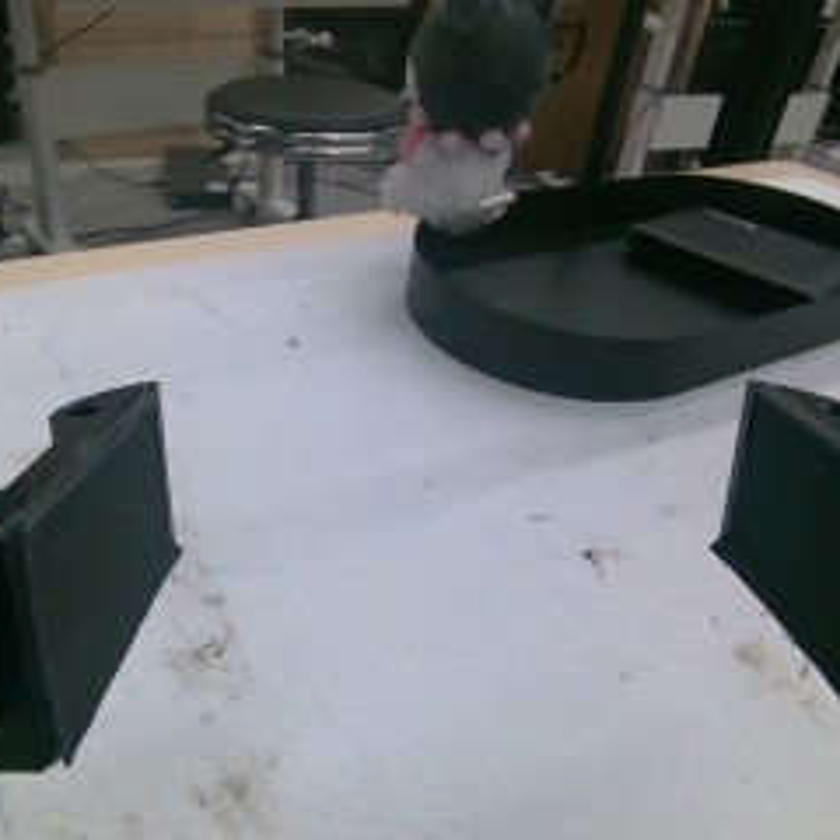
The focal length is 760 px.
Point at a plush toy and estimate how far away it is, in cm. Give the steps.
Location: (481, 43)
Opposite edges: (414, 98), (524, 121)
Span in pixels = √((524 − 414)² + (121 − 98)²) = 112 px
Actual span ≈ 4.8 cm
Distance from the camera = focal length × actual span / span in pixels = 760 × 4.8 / 112 = 32.6 cm
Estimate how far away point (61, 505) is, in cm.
7.5
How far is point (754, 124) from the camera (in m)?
1.31
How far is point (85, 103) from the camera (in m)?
1.65
